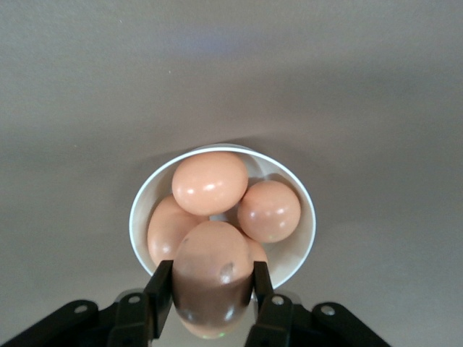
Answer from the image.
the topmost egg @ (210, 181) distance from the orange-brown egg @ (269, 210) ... 4.1 centimeters
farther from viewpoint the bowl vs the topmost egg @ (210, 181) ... the bowl
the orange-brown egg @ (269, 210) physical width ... 3.8 centimeters
